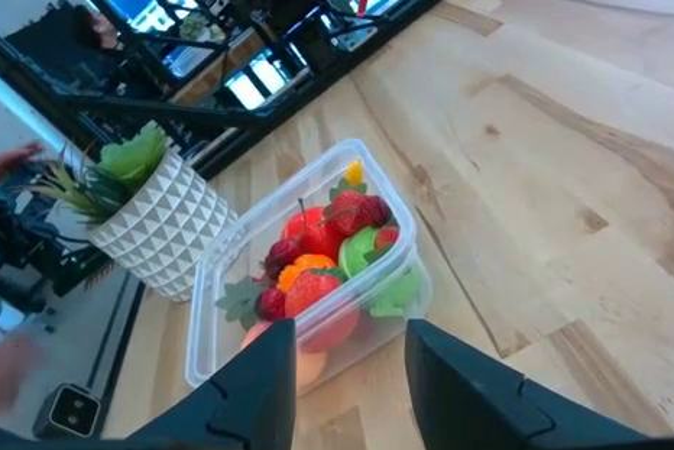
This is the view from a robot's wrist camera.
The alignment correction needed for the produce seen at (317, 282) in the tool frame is 0.011 meters to the left and 0.055 meters down.
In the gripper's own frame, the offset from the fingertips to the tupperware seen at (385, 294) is 0.027 meters to the right, 0.057 meters down and 0.145 meters forward.
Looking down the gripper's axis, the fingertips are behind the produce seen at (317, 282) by 0.156 meters.
